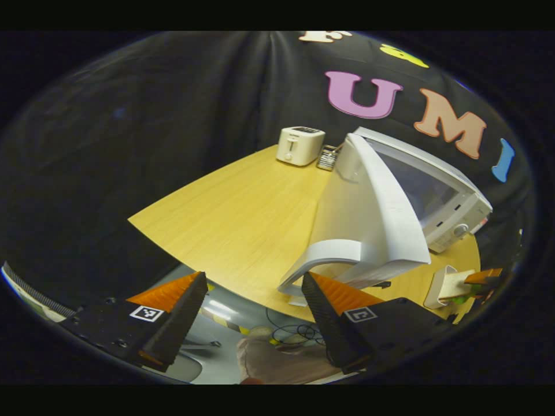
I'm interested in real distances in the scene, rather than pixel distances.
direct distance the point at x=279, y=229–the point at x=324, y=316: 0.31 m
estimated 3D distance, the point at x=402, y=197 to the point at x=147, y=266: 0.89 m
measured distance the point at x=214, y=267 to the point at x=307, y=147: 0.52 m
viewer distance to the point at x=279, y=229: 0.39 m
